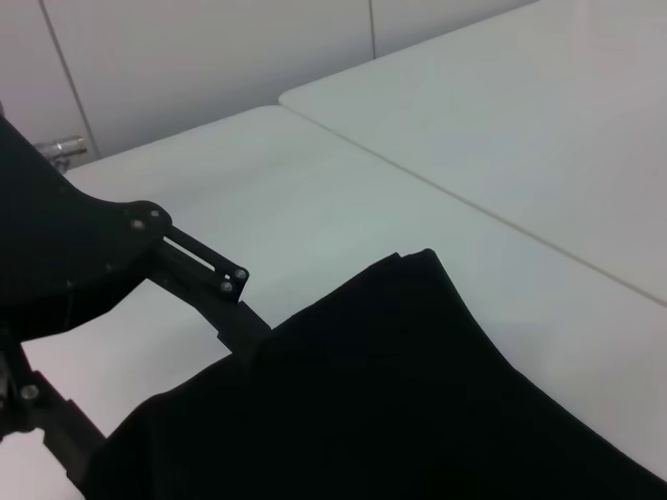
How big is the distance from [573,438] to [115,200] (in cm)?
46.9

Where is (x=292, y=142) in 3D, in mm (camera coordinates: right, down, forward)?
(-51, -118, 676)

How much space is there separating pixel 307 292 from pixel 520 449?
7.61 inches

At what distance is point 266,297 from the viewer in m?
0.456

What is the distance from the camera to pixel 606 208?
49.2 centimetres

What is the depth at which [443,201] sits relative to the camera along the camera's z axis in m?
0.532

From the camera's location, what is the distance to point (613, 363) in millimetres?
365

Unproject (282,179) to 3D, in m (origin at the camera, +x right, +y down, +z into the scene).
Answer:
(-0.055, -0.070, 0.608)

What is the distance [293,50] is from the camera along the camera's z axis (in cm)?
82.8

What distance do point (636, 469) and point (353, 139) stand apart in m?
0.440

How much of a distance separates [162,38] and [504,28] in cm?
46.4

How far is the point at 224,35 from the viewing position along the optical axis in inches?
30.55

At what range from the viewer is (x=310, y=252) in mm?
496

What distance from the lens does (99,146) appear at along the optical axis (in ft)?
2.540

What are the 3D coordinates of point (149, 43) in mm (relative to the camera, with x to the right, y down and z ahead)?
(-221, -243, 740)

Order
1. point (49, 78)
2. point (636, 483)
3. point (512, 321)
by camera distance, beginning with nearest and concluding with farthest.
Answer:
point (636, 483) < point (512, 321) < point (49, 78)

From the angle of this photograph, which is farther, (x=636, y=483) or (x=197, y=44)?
(x=197, y=44)

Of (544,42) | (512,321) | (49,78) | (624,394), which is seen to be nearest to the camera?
(624,394)

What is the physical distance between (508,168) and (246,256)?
0.806 feet

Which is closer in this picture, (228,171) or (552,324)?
(552,324)

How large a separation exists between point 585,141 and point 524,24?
1.218 ft

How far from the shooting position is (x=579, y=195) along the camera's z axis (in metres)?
0.512

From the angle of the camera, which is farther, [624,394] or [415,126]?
[415,126]
